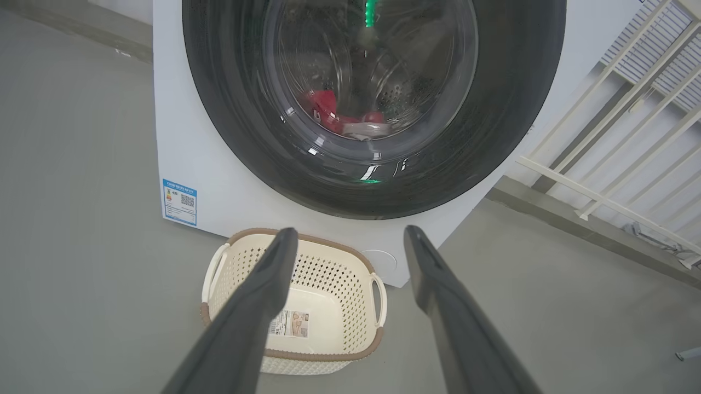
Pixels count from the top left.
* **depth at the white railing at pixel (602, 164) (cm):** 127.8
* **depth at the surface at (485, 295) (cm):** 78.1
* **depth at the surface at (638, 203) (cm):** 136.9
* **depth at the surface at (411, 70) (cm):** 42.2
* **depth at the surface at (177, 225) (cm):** 60.0
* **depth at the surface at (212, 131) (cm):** 44.3
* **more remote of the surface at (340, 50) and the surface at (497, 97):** surface at (340, 50)
